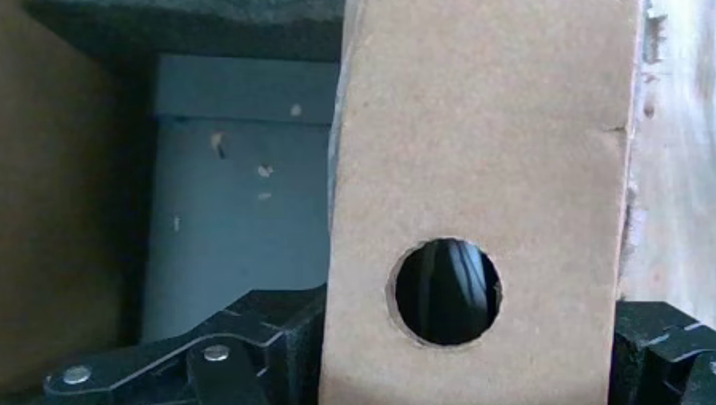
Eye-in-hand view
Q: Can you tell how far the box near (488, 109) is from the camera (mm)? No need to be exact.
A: about 121 millimeters
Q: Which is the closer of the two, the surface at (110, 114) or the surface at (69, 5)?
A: the surface at (69, 5)
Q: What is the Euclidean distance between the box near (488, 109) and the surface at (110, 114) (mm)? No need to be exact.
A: about 437 millimeters
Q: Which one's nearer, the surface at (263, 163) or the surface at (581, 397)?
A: the surface at (581, 397)
